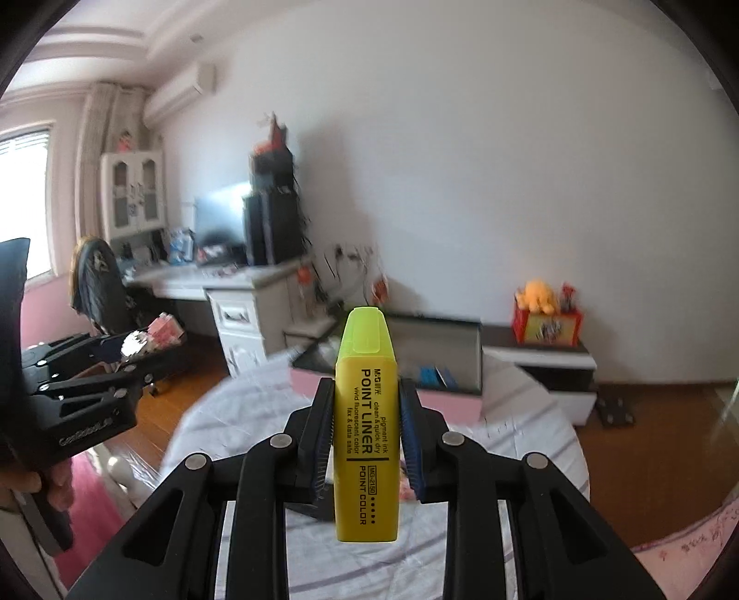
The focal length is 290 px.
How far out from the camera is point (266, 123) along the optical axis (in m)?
1.148

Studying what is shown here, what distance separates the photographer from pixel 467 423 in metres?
0.345

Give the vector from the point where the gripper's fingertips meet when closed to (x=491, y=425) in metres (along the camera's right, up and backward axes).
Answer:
(0.170, -0.110, -0.206)

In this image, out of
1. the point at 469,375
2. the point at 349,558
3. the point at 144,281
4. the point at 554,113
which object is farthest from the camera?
the point at 144,281

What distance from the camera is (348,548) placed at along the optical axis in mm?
195

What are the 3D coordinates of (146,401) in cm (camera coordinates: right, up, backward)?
(-143.4, -56.3, -140.9)

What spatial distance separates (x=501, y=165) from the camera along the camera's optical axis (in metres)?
1.116

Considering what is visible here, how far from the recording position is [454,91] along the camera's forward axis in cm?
103.8

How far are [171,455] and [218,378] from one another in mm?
1605

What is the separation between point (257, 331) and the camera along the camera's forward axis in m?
1.202

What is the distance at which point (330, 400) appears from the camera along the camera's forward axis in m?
0.097

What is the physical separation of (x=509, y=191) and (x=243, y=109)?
170.0cm

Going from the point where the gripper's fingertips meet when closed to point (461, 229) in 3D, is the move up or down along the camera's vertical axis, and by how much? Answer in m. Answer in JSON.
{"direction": "up", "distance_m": 0.462}

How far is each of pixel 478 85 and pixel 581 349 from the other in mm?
1386

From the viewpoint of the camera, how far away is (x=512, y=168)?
1102mm

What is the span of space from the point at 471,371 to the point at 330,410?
41.6 centimetres

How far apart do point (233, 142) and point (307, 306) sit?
126.7 centimetres

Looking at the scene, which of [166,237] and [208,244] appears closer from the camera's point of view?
[208,244]

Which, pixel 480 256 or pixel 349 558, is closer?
pixel 349 558

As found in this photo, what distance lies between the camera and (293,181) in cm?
137.1

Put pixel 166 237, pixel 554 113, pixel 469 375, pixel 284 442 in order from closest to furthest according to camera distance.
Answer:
pixel 284 442 → pixel 469 375 → pixel 554 113 → pixel 166 237

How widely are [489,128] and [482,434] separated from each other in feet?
4.511

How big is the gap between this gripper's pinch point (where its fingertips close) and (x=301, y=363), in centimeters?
30.2

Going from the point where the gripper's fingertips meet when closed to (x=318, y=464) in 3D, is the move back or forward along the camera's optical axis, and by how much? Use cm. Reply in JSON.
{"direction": "back", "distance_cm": 6.0}

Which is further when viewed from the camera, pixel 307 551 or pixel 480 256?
pixel 480 256

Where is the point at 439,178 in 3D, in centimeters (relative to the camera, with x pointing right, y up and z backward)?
(36.9, 66.9, -123.8)

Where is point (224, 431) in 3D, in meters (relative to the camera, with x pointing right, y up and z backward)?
(-0.193, -0.160, -0.337)
